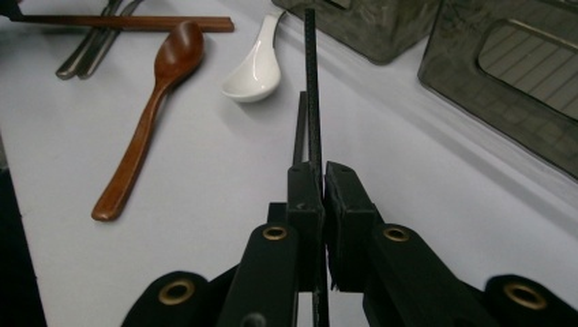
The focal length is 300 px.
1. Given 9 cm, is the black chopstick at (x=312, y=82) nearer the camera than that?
no
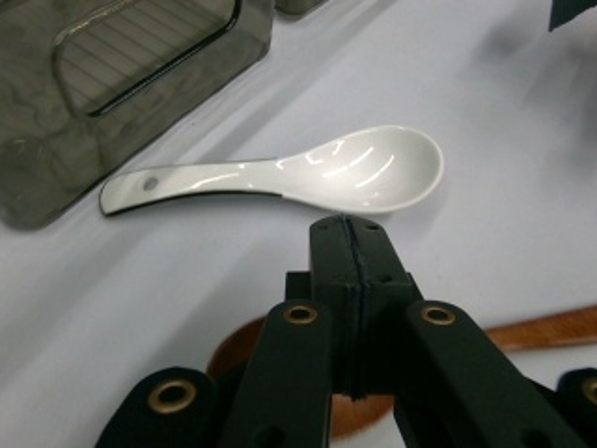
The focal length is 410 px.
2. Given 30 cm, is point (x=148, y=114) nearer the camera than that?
yes
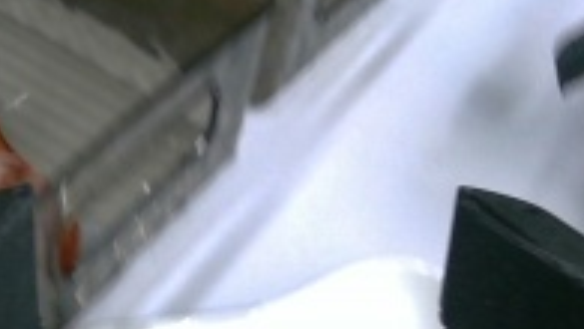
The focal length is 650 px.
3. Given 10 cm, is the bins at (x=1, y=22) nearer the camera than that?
no
